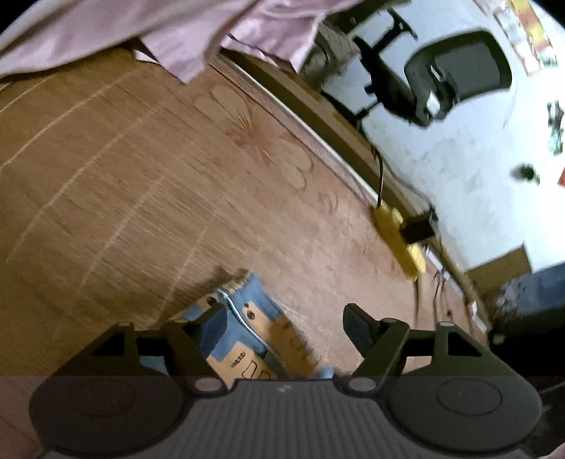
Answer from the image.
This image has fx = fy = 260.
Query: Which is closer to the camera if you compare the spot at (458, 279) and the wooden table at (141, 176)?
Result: the wooden table at (141, 176)
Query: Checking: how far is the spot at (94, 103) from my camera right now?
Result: about 17.9 centimeters
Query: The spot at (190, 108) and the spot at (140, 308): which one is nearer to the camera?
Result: the spot at (140, 308)
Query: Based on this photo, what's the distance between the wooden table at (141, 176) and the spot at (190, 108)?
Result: about 12.1 centimeters
